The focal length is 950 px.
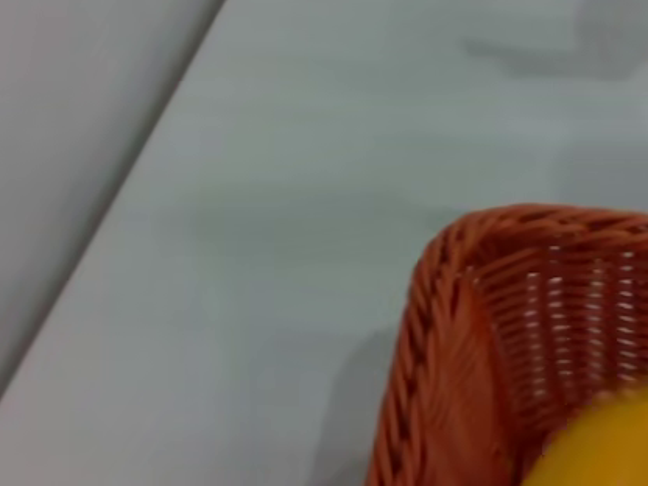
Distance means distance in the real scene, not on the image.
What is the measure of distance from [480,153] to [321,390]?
0.479ft

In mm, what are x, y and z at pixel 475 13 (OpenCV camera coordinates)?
(82, -124, 514)

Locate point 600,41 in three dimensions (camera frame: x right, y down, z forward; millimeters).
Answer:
(143, -105, 491)

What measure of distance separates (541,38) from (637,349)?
22.1 centimetres

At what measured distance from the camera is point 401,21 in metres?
0.514

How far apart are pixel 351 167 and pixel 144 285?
0.112m

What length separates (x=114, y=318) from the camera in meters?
0.406

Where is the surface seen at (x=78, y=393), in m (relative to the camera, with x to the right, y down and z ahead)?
(-0.098, 0.060, 0.384)

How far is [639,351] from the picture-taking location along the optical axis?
32.9 centimetres

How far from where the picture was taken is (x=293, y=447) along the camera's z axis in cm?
36.0

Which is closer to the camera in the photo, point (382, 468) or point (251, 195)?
point (382, 468)

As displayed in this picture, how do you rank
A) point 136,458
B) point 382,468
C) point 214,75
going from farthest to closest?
point 214,75, point 136,458, point 382,468

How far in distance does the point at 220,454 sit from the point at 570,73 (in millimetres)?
260

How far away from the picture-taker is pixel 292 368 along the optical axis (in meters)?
0.383

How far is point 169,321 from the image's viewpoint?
0.402 meters

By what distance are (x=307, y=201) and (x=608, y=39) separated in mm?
184

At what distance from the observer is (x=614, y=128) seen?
0.451 metres

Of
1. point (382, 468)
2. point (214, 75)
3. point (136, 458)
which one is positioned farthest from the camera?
point (214, 75)

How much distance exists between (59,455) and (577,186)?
0.249m

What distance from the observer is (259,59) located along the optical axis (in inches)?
19.87

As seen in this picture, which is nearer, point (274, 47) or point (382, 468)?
point (382, 468)

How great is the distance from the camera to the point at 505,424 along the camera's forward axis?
0.341 meters
